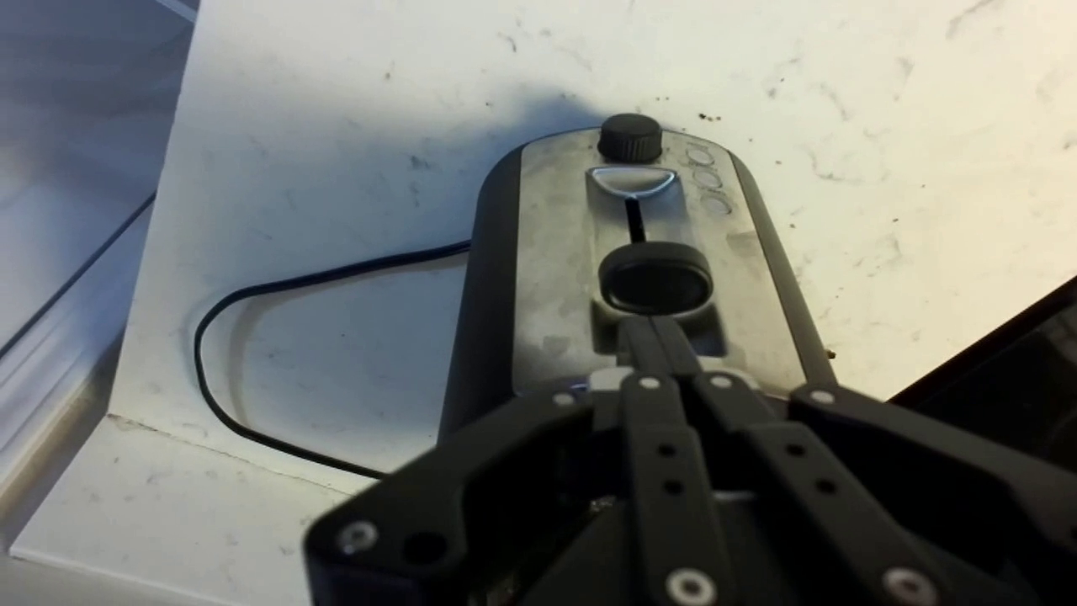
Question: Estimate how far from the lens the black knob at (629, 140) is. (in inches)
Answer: 10.5 inches

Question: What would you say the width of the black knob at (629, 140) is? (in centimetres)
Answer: 2.7 centimetres

